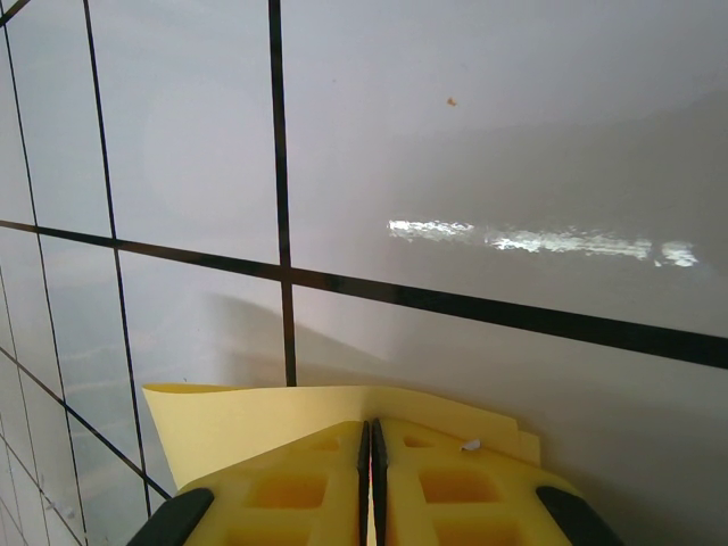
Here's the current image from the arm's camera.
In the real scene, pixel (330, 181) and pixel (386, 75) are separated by 0.9 inches, point to point.
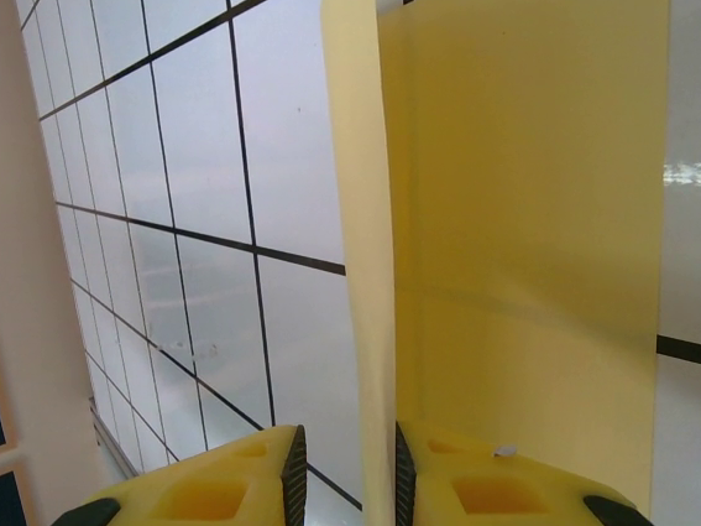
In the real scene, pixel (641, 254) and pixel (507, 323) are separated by 1.5 inches, point to point.
